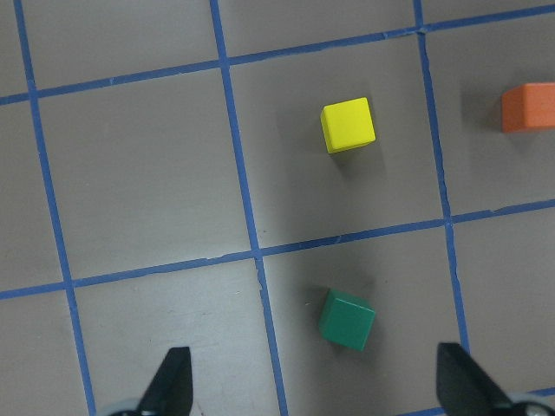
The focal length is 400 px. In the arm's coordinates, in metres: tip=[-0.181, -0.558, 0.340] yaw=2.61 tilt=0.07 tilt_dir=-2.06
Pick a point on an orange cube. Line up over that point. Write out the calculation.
Orange cube: pixel (529, 104)
Spot straight below the gripper: (291, 246)
Error right in the image ≈ 0.267 m
Error up in the image ≈ 0.164 m
Image right, in the arm's axes = (cos(yaw), sin(yaw)) = (cos(2.61), sin(2.61)) = (-0.862, 0.507)
Image up, in the arm's axes = (-sin(yaw), cos(yaw)) = (-0.507, -0.862)
Move = error right × image right + error up × image up = 0.267 × (-0.862, 0.507) + 0.164 × (-0.507, -0.862) = (-0.313, -0.006) m
Target = tip + move = (-0.181, -0.558) + (-0.313, -0.006) = (-0.494, -0.564) m
Length of the move = √((-0.313)² + (-0.006)²) = 0.313 m
Lined up before moving (within 0.02 m)? 0.313 ≥ 0.02, so no
